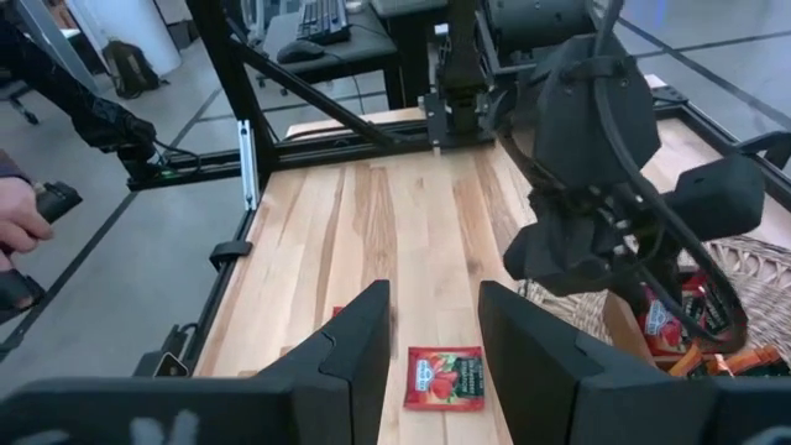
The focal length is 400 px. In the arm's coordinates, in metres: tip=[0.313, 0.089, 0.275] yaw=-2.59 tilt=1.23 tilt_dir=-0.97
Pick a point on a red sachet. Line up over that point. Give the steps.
Red sachet: pixel (443, 368)
Spot straight below the gripper: below the image
Error right in the image ≈ 0.002 m
Error up in the image ≈ 0.140 m
Image right, in the arm's axes = (cos(yaw), sin(yaw)) = (cos(-2.59), sin(-2.59)) = (-0.852, -0.524)
Image up, in the arm's axes = (-sin(yaw), cos(yaw)) = (0.524, -0.852)
Move = error right × image right + error up × image up = 0.002 × (-0.852, -0.524) + 0.140 × (0.524, -0.852) = (0.072, -0.120) m
Goal = tip + move = (0.313, 0.089) + (0.072, -0.120) = (0.385, -0.031) m
Distance to move = √(0.072² + (-0.120)²) = 0.140 m
Lined up to begin with (within 0.02 m)? 0.140 ≥ 0.02, so no
